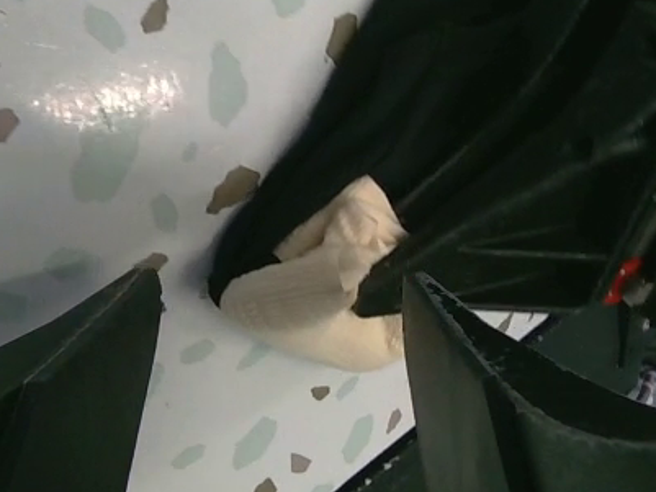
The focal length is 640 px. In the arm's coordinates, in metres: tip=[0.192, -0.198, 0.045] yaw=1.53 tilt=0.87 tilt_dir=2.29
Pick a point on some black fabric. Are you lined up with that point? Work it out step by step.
Black fabric: at (429, 64)
Where the gripper would land, going straight down: (192, 235)
Error right in the picture ≈ 0.083 m
Error up in the picture ≈ 0.042 m
Picture right, in the arm's axes = (cos(yaw), sin(yaw)) = (cos(1.53), sin(1.53)) = (0.041, 0.999)
Picture up, in the arm's axes = (-sin(yaw), cos(yaw)) = (-0.999, 0.041)
Move = error right · picture right + error up · picture up = 0.083 · (0.041, 0.999) + 0.042 · (-0.999, 0.041) = (-0.039, 0.085) m
Target = tip + move = (0.192, -0.198) + (-0.039, 0.085) = (0.153, -0.113) m
Distance to move = √((-0.039)² + 0.085²) = 0.094 m
Lined up (within 0.02 m)? 0.094 ≥ 0.02, so no
